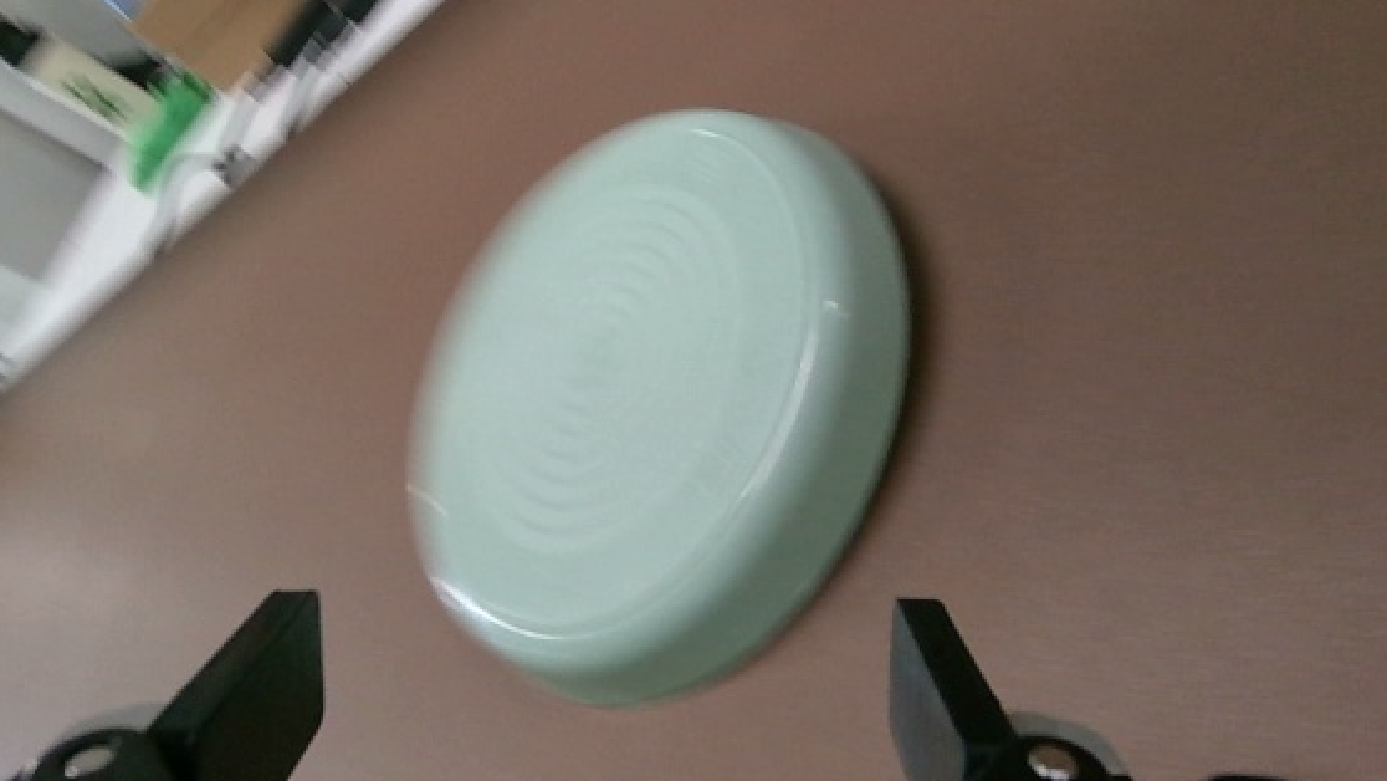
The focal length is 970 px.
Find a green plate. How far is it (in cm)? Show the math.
Pixel: (662, 404)
Endpoints: (508, 660), (821, 138)
Size in the image = √((821 − 508)² + (660 − 138)²) = 609 px
Real size ≈ 16.6 cm
Depth = focal length × real size / size in the image = 970 × 16.6 / 609 = 26.4 cm
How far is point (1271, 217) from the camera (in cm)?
20.0
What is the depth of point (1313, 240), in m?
0.192
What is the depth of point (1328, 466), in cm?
17.0
